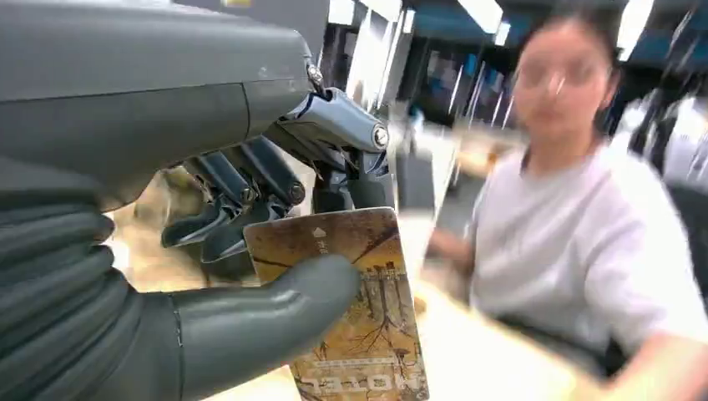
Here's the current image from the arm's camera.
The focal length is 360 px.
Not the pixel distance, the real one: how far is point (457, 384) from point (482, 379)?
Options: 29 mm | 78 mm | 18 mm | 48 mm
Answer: 29 mm
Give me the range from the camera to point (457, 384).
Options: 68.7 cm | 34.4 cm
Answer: 34.4 cm
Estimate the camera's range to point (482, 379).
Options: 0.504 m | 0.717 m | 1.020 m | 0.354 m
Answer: 0.354 m
